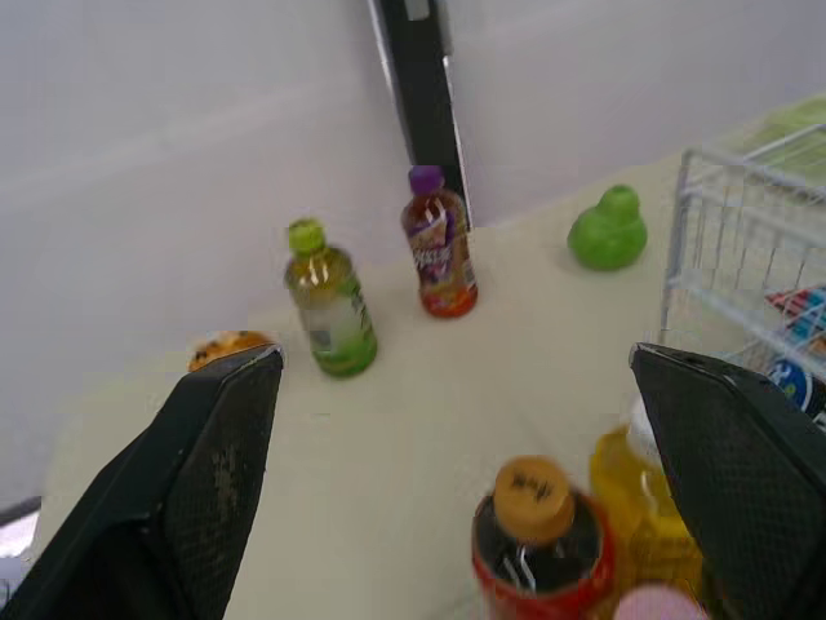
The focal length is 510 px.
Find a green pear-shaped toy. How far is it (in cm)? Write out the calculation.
Position in the image: (607, 231)
Edge pixels: (580, 262), (640, 209)
Size in the image = √((640 − 580)² + (262 − 209)²) = 80 px
Actual size ≈ 7.8 cm
Distance = focal length × actual size / size in the image = 510 × 7.8 / 80 = 49.7 cm
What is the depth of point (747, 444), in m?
0.068
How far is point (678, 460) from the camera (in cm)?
8.7
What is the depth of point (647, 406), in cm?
9.9
